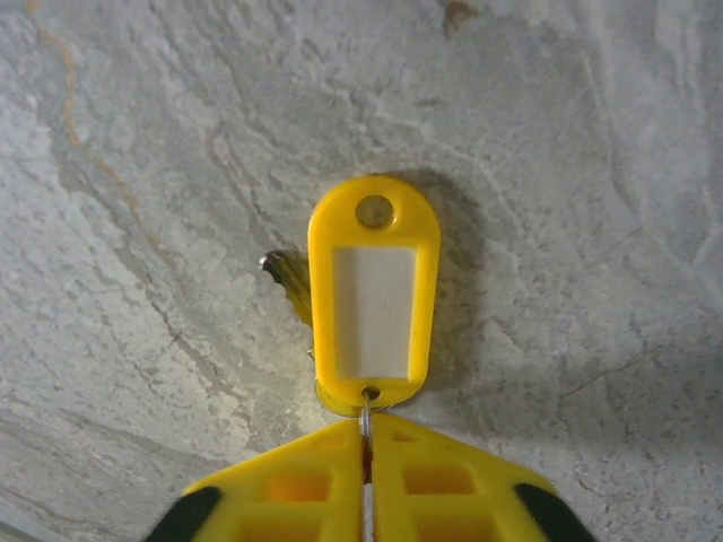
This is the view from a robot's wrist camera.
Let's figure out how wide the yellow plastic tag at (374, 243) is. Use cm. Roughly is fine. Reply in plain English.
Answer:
The physical width of the yellow plastic tag at (374, 243) comes out to 2 cm.
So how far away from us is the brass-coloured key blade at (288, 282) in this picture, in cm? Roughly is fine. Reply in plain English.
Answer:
The distance between the lens and the brass-coloured key blade at (288, 282) is 8 cm.
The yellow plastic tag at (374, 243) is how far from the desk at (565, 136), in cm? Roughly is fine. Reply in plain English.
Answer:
The actual distance between the desk at (565, 136) and the yellow plastic tag at (374, 243) is close to 3 cm.
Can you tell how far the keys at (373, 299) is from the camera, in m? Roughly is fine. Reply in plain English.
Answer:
Relative to the camera, the keys at (373, 299) sits at a depth of 0.08 m.
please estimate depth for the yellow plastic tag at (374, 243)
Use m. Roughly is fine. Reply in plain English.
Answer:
Relative to the camera, the yellow plastic tag at (374, 243) sits at a depth of 0.07 m.
